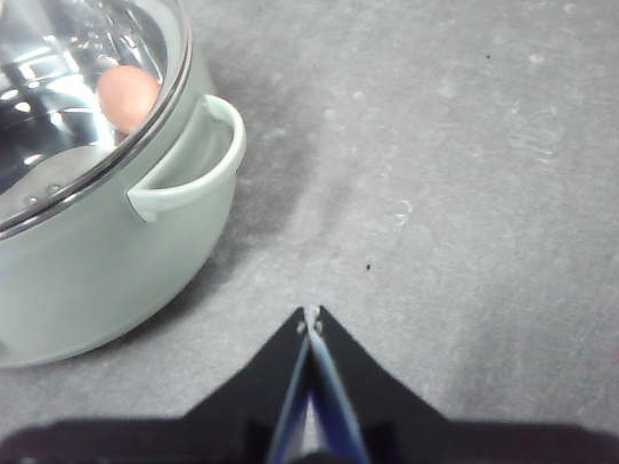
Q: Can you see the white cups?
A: no
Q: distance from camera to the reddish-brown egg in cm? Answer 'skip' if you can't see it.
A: 34.1
